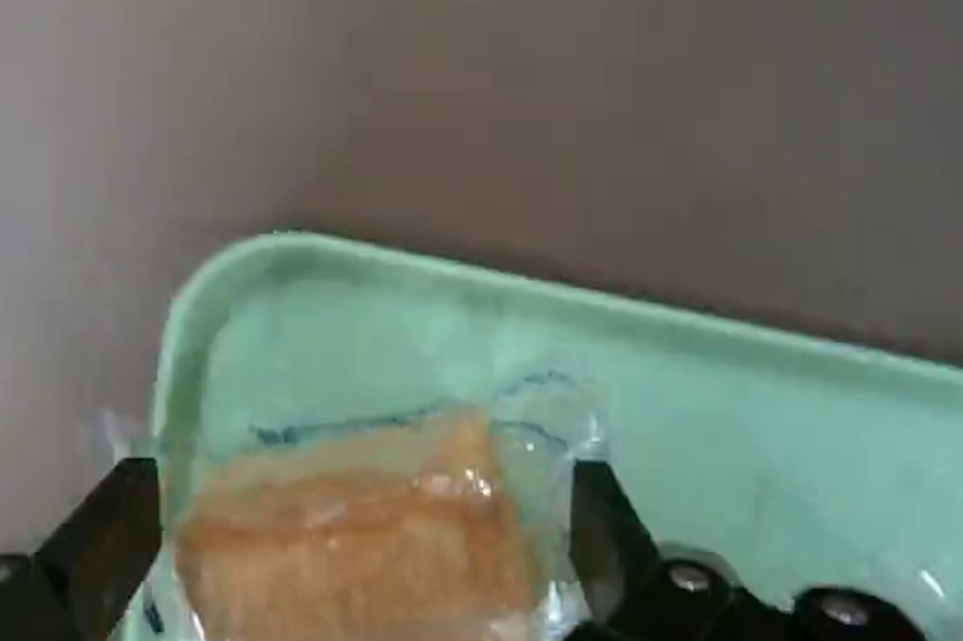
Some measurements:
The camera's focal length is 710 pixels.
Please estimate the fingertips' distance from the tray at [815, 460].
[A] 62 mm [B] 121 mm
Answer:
B
